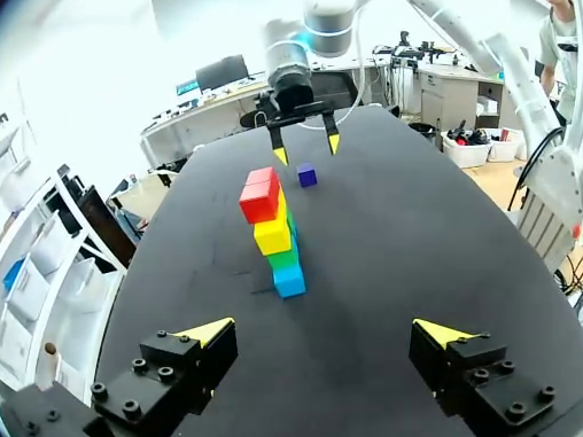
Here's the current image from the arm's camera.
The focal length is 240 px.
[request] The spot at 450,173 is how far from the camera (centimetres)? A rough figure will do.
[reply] 38 centimetres from the camera.
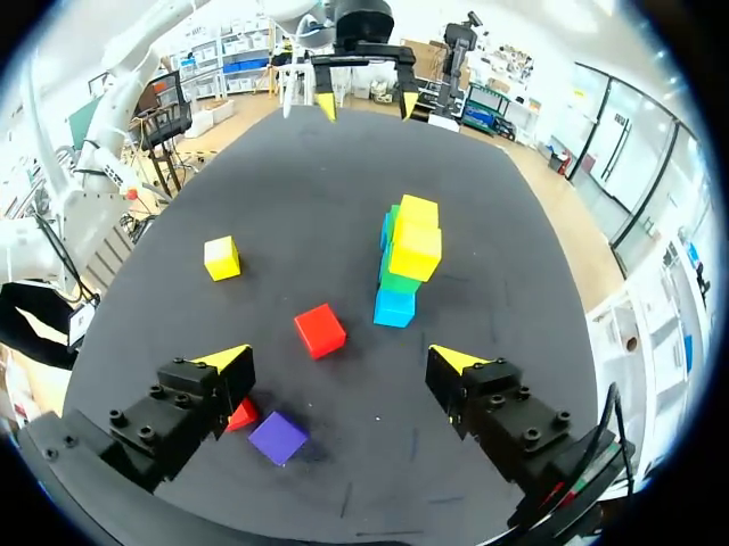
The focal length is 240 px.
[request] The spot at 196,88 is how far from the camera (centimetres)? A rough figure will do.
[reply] 293 centimetres from the camera.
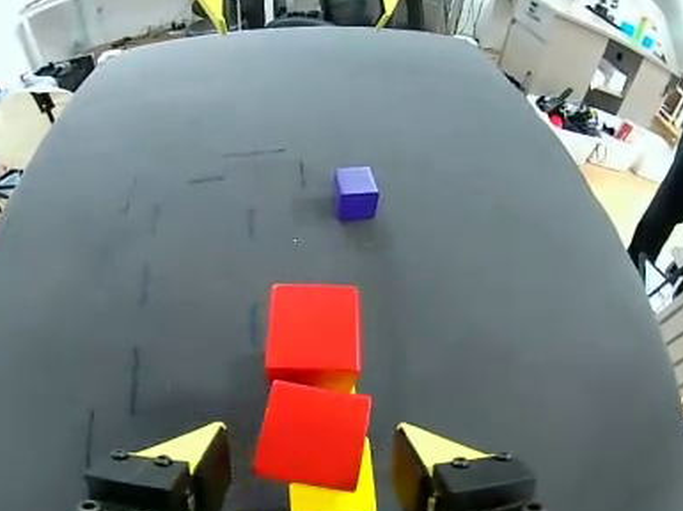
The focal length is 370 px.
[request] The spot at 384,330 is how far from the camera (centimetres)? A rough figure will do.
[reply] 25 centimetres from the camera.
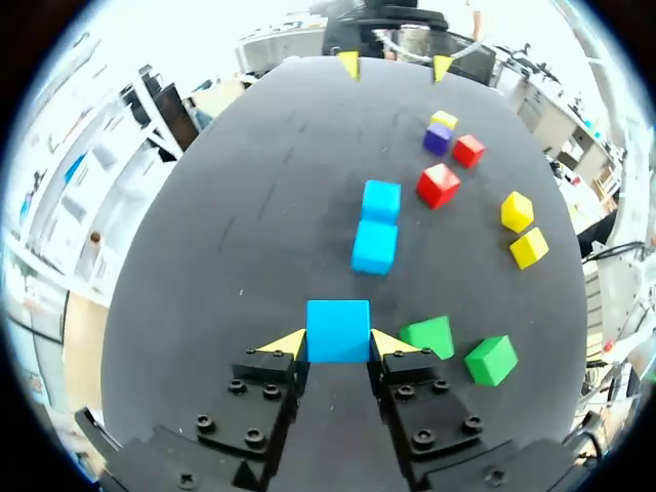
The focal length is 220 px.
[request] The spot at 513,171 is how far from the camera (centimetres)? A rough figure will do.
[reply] 24 centimetres from the camera.
